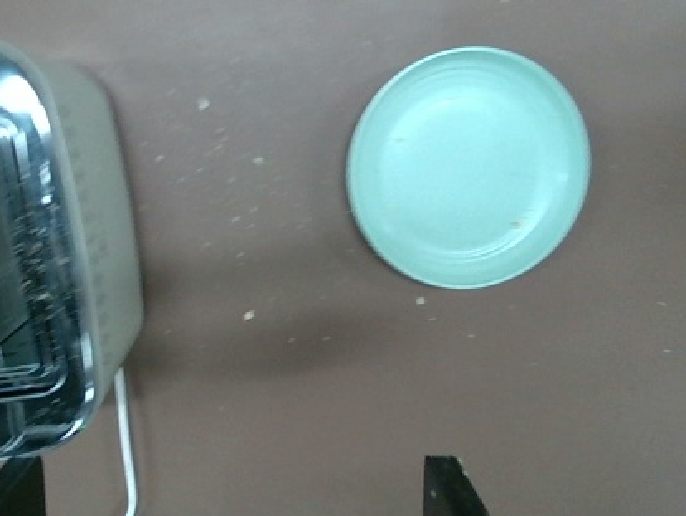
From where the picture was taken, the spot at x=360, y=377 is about 58.6 cm away.
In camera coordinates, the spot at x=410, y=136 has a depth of 54.1 cm.
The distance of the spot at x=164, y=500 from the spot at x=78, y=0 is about 44.3 cm.
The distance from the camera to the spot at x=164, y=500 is 58.6 cm.
